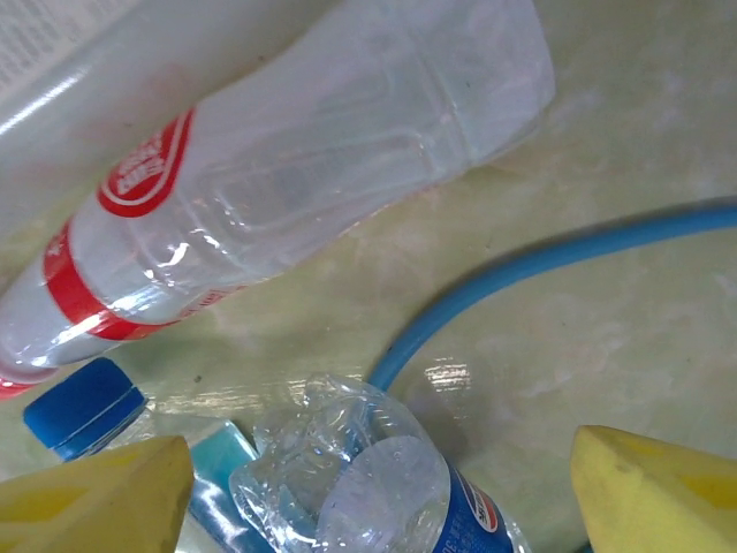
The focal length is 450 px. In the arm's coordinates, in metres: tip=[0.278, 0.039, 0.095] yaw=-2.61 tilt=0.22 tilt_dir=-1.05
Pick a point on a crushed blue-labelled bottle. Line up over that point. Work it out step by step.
Crushed blue-labelled bottle: at (358, 485)
Where the gripper would land: (377, 324)
Error right in the image ~ -0.006 m
Error up in the image ~ -0.032 m
Image right, in the arm's axes = (cos(yaw), sin(yaw)) = (cos(-2.61), sin(-2.61)) = (-0.862, -0.507)
Image up, in the arm's axes = (-sin(yaw), cos(yaw)) = (0.507, -0.862)
Move = error right * image right + error up * image up = -0.006 * (-0.862, -0.507) + (-0.032) * (0.507, -0.862) = (-0.011, 0.031) m
New position = tip + move = (0.278, 0.039) + (-0.011, 0.031) = (0.267, 0.070) m
Length of the move = sqrt((-0.011)**2 + 0.031**2) = 0.033 m
Lined up before moving (within 0.02 m)? 0.033 >= 0.02, so no
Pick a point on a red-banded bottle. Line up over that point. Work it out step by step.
Red-banded bottle: at (289, 173)
Where the gripper would land: (377, 324)
Error right in the image ~ -0.019 m
Error up in the image ~ 0.058 m
Image right, in the arm's axes = (cos(yaw), sin(yaw)) = (cos(-2.61), sin(-2.61)) = (-0.862, -0.507)
Image up, in the arm's axes = (-sin(yaw), cos(yaw)) = (0.507, -0.862)
Move = error right * image right + error up * image up = -0.019 * (-0.862, -0.507) + 0.058 * (0.507, -0.862) = (0.046, -0.040) m
New position = tip + move = (0.278, 0.039) + (0.046, -0.040) = (0.324, -0.001) m
Length of the move = sqrt(0.046**2 + (-0.040)**2) = 0.061 m
Lined up before moving (within 0.02 m)? 0.061 >= 0.02, so no
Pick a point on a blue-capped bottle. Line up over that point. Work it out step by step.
Blue-capped bottle: at (86, 403)
Where the gripper would land: (377, 324)
Error right in the image ~ -0.094 m
Error up in the image ~ -0.012 m
Image right, in the arm's axes = (cos(yaw), sin(yaw)) = (cos(-2.61), sin(-2.61)) = (-0.862, -0.507)
Image up, in the arm's axes = (-sin(yaw), cos(yaw)) = (0.507, -0.862)
Move = error right * image right + error up * image up = -0.094 * (-0.862, -0.507) + (-0.012) * (0.507, -0.862) = (0.075, 0.058) m
New position = tip + move = (0.278, 0.039) + (0.075, 0.058) = (0.353, 0.097) m
Length of the move = sqrt(0.075**2 + 0.058**2) = 0.095 m
Lined up before moving (within 0.02 m)? 0.095 >= 0.02, so no
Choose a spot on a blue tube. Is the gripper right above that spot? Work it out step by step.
Blue tube: at (518, 271)
Where the gripper would land: (377, 324)
Error right in the image ~ 0.055 m
Error up in the image ~ 0.020 m
Image right, in the arm's axes = (cos(yaw), sin(yaw)) = (cos(-2.61), sin(-2.61)) = (-0.862, -0.507)
Image up, in the arm's axes = (-sin(yaw), cos(yaw)) = (0.507, -0.862)
Move = error right * image right + error up * image up = 0.055 * (-0.862, -0.507) + 0.020 * (0.507, -0.862) = (-0.037, -0.045) m
New position = tip + move = (0.278, 0.039) + (-0.037, -0.045) = (0.241, -0.006) m
Length of the move = sqrt((-0.037)**2 + (-0.045)**2) = 0.058 m
Lined up (within 0.02 m)? 0.058 >= 0.02, so no
